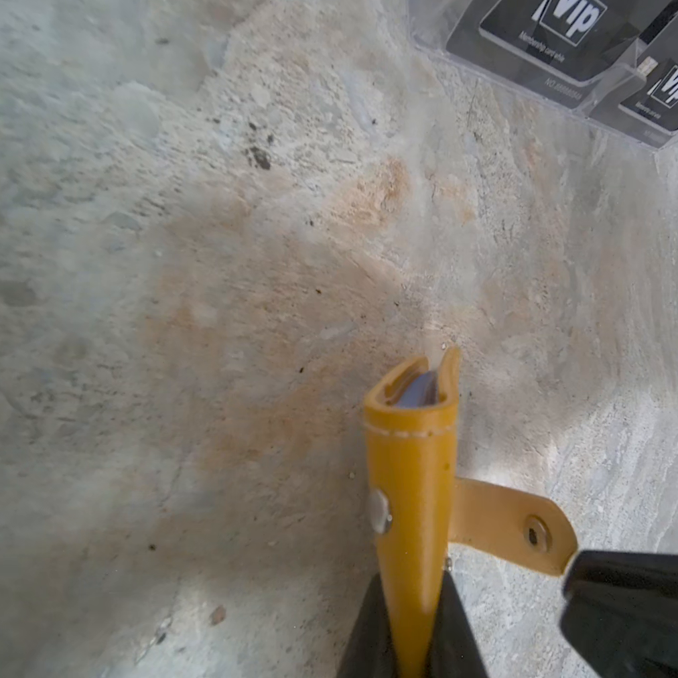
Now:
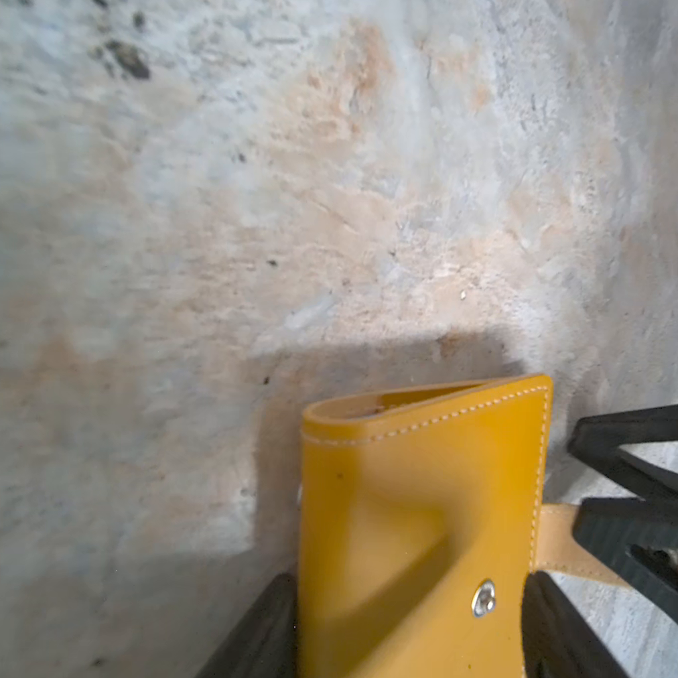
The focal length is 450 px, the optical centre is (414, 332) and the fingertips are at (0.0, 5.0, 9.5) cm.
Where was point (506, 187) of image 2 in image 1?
[481, 278]
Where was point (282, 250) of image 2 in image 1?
[325, 284]
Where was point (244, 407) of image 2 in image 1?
[284, 384]
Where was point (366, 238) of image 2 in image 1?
[380, 290]
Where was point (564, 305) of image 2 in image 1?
[521, 375]
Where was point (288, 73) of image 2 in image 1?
[346, 179]
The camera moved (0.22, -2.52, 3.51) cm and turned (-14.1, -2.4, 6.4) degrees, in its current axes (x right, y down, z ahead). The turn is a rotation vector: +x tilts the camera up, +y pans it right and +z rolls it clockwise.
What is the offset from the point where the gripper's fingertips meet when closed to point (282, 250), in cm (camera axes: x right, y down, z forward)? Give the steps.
Same point in image 1: (325, 284)
Lens distortion: small
Corrected for the turn = (325, 284) rotated by (14.1, 2.4, -6.4) degrees = (329, 178)
Shift in y = 178 - 250 = -72 px
Pixels from centre = 178 - 332 = -154 px
Depth = (focal length · move down - pixels from centre · move ahead) / shift = (450 · (-2.52) - (-154) · 3.51) / (-72) = (-1134 - (-540.54)) / (-72) = -593.46 / (-72) = 8.2 cm
Right of the camera = (x - centre x) · depth / focal length = (282 - 414) · 8.2 / 450 = -2.4 cm
Down from the camera = (y - centre y) · depth / focal length = (250 - 332) · 8.2 / 450 = -1.5 cm
Offset = (right, down, depth) - fingertips = (-2.4, -1.5, 8.2) - (0.0, 5.0, 9.5) = (-2.4, -6.5, -1.3) cm
Between the fingers? no
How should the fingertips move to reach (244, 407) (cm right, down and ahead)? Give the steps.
Same point in image 1: (284, 384)
Lens distortion: small
Corrected for the turn = (284, 384) rotated by (14.1, 2.4, -6.4) degrees = (305, 286)
Shift in y = 286 - 407 = -121 px
Pixels from centre = 286 - 332 = -46 px
Depth = (focal length · move down - pixels from centre · move ahead) / shift = (450 · (-2.52) - (-46) · 3.51) / (-121) = (-1134 - (-161.46)) / (-121) = -972.54 / (-121) = 8.0 cm
Right of the camera = (x - centre x) · depth / focal length = (244 - 414) · 8.0 / 450 = -3.0 cm
Down from the camera = (y - centre y) · depth / focal length = (407 - 332) · 8.0 / 450 = 1.3 cm
Offset = (right, down, depth) - fingertips = (-3.0, 1.3, 8.0) - (0.0, 5.0, 9.5) = (-3.0, -3.7, -1.5) cm
Between the fingers? no
